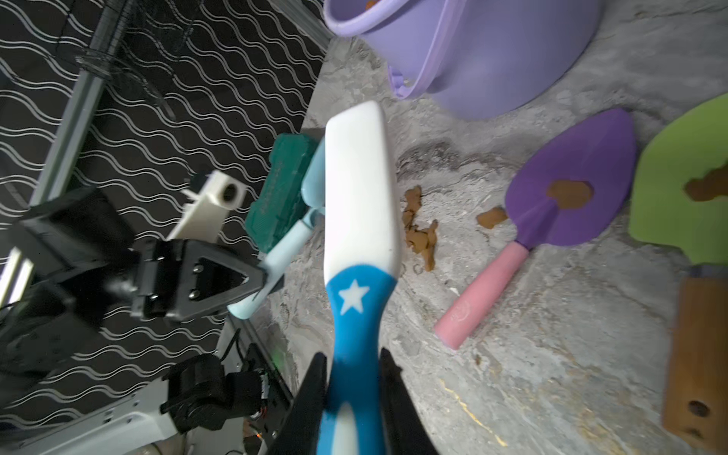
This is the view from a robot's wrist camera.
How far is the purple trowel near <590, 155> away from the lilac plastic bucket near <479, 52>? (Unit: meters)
It's about 0.115 meters.
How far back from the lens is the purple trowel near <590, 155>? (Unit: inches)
Maybe 7.9 inches.
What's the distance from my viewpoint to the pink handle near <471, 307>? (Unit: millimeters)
Its depth is about 216 millimeters.
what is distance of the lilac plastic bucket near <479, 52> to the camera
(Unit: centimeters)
Around 19.7 centimeters.
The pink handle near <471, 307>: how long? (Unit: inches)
My estimate is 4.0 inches.
